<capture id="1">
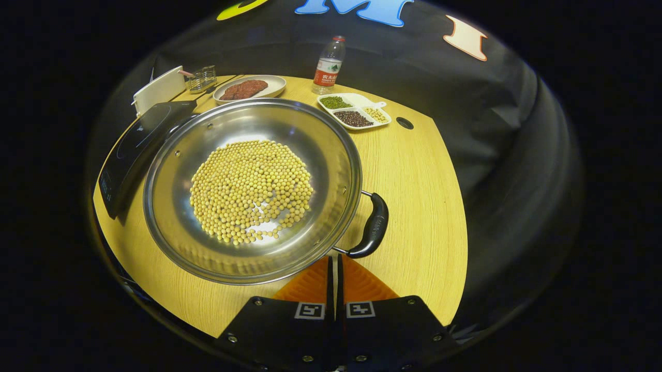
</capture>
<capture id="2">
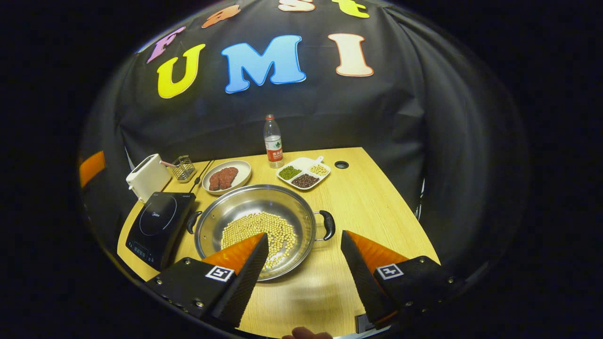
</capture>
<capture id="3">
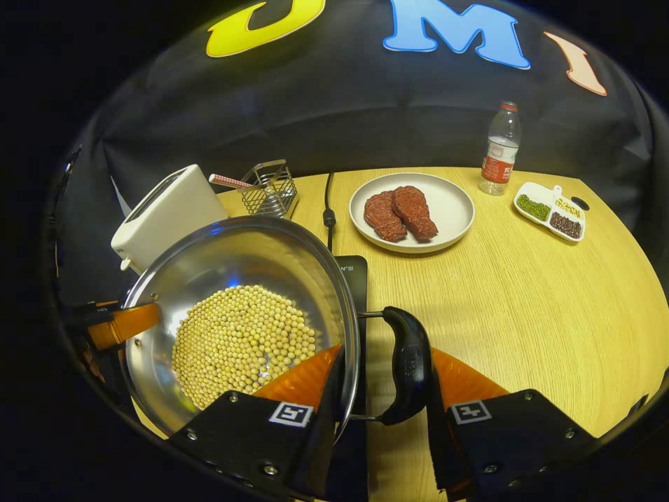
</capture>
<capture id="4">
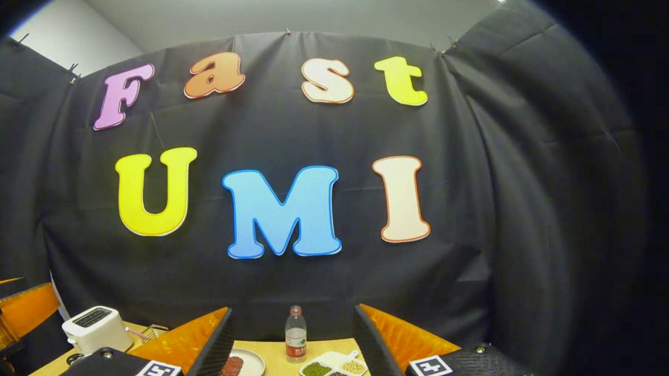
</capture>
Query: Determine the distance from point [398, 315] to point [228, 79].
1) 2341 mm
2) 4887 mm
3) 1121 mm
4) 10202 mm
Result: 3
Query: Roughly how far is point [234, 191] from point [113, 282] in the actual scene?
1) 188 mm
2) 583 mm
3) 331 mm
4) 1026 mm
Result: 2
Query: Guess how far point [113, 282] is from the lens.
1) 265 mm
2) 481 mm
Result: 2
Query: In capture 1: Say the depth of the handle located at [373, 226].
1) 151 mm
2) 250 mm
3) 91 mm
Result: 1
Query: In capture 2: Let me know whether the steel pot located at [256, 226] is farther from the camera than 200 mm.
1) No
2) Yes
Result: 2
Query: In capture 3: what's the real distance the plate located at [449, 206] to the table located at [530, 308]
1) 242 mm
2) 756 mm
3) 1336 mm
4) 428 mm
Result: 1
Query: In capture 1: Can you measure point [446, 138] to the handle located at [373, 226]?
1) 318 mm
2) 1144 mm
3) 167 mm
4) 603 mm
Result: 4
